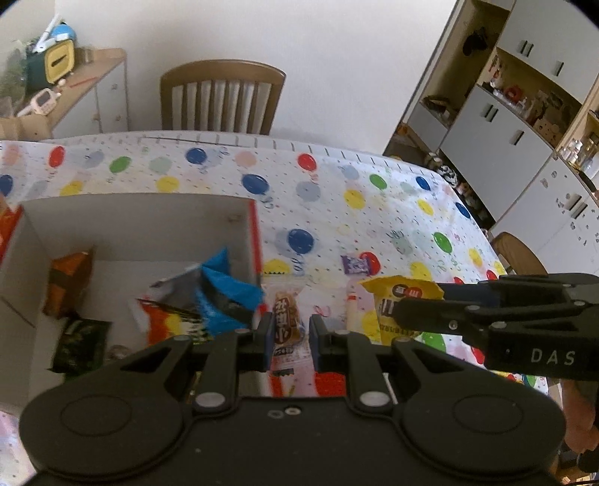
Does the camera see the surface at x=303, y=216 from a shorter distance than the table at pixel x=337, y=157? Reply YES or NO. YES
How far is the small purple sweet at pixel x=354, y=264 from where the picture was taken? 0.387 m
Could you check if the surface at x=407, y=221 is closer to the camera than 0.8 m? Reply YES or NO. YES
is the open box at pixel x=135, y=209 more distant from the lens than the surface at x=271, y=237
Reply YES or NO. NO
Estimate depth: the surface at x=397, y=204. 0.507 m
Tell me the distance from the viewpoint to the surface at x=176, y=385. 0.071 m
